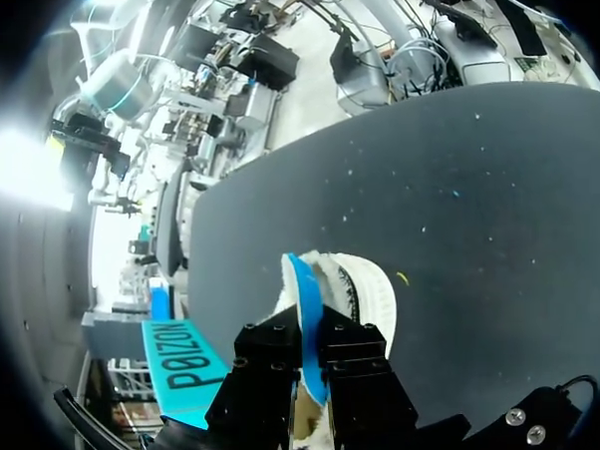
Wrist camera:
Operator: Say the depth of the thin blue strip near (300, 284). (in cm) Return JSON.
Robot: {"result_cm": 10.3}
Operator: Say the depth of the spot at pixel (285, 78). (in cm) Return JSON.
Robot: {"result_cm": 171.0}
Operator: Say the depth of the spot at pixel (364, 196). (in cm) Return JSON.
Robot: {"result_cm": 17.1}
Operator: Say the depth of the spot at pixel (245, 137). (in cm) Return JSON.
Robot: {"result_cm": 200.0}
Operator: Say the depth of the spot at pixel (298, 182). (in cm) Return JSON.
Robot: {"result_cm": 23.7}
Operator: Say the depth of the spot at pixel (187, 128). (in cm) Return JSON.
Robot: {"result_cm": 316.4}
